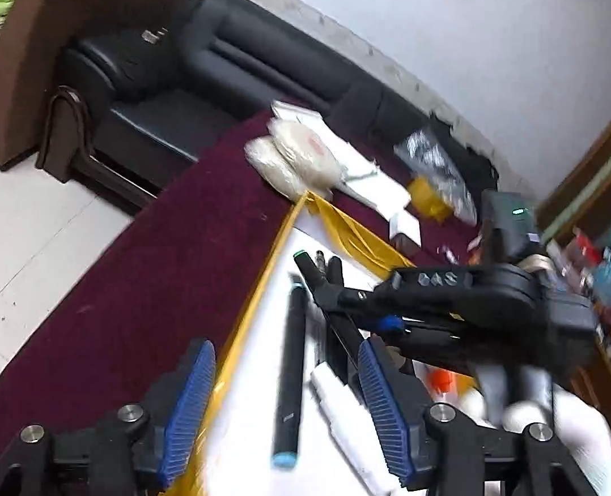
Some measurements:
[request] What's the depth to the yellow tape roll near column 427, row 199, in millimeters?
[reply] 694
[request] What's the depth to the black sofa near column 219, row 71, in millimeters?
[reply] 1312
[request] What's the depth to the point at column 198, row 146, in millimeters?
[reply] 1094
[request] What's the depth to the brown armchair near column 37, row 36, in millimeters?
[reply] 695
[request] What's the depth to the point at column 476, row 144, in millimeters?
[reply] 1769
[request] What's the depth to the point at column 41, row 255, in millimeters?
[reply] 885
